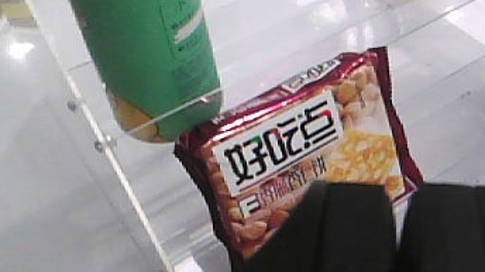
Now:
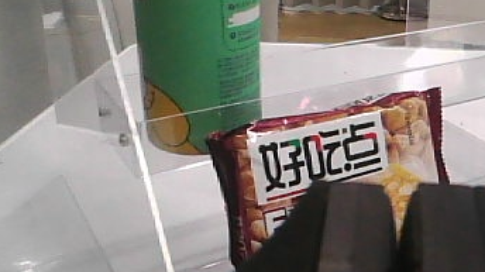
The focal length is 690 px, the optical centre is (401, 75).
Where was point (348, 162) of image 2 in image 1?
[307, 141]
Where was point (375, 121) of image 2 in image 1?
[328, 100]
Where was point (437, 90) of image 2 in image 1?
[384, 49]
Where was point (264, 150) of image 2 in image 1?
[229, 153]
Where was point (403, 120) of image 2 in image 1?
[354, 90]
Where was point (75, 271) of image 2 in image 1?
[81, 212]
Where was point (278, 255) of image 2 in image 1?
on the gripper
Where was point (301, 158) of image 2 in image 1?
[263, 151]
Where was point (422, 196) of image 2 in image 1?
on the gripper
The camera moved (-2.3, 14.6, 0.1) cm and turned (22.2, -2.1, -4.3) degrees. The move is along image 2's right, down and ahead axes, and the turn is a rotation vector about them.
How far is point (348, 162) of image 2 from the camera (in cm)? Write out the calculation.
Same point in image 1: (307, 141)
Lens distortion: small
Corrected for the turn = (307, 141) rotated by (-22.2, 2.1, 4.3) degrees = (307, 428)
Shift in y = 428 - 162 = 266 px
Pixels from centre = 428 - 75 = 353 px
Depth = (focal length * move down - pixels from centre * move ahead) / shift = (690 * 14.6 - 353 * 0.1) / 266 = (10074 - 35.3) / 266 = 10038.7 / 266 = 37.7 cm
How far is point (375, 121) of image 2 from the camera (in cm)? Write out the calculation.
Same point in image 1: (328, 100)
Lens distortion: small
Corrected for the turn = (328, 100) rotated by (-22.2, 2.1, 4.3) degrees = (336, 380)
Shift in y = 380 - 121 = 259 px
Pixels from centre = 380 - 75 = 305 px
Depth = (focal length * move down - pixels from centre * move ahead) / shift = (690 * 14.6 - 305 * 0.1) / 259 = (10074 - 30.5) / 259 = 10043.5 / 259 = 38.8 cm
